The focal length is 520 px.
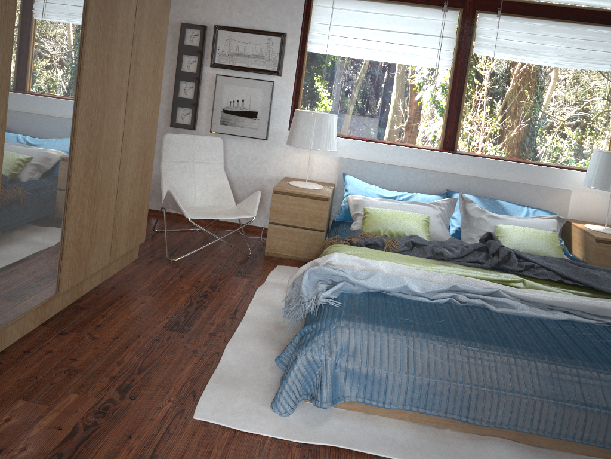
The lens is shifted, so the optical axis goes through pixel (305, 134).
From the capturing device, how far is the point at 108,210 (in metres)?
2.60

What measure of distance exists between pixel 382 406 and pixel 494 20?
10.8 ft

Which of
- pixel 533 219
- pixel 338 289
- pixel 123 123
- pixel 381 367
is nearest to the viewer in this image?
pixel 381 367

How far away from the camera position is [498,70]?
4.35 m

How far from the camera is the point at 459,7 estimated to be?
435cm

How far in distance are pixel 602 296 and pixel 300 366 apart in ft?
5.83

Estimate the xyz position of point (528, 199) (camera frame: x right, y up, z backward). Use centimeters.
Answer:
(180, -53, -421)

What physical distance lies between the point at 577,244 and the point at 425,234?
128 centimetres

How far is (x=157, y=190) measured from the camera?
181 inches

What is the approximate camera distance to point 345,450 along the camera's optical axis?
6.03 ft

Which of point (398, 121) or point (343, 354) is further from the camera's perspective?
point (398, 121)

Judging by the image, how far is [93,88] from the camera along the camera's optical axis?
2301mm

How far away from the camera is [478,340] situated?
2.17 metres

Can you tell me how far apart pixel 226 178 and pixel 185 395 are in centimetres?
221

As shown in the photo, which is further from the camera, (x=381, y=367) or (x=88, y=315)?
(x=88, y=315)

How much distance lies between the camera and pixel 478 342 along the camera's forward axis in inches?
85.0

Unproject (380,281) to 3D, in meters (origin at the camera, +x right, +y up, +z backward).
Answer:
(0.36, -0.71, -2.52)

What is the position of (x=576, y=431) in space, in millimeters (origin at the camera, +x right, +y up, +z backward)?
(1011, -1105, -1940)

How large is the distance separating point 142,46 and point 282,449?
1.97 metres

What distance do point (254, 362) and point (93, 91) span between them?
1.39 meters

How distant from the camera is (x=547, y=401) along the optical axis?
1.95 meters

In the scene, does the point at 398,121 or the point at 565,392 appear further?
the point at 398,121

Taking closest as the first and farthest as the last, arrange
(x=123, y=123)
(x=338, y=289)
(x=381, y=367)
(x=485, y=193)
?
(x=381, y=367) → (x=338, y=289) → (x=123, y=123) → (x=485, y=193)
